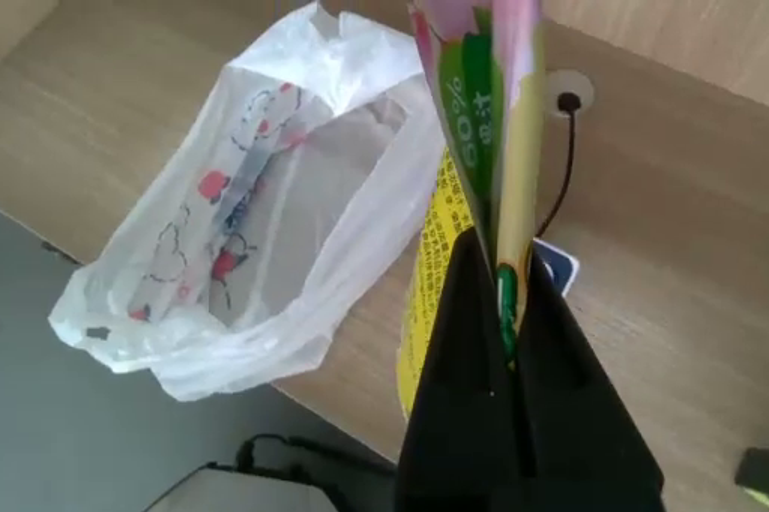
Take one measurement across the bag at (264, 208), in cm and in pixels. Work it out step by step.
Real size ≈ 20.7 cm
Opposite edges: (179, 147), (370, 286)
Apparent size = √((370 − 179)² + (286 − 147)²) = 236 px
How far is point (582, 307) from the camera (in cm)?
44.9
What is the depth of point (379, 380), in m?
0.434
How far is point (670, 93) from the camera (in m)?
0.506
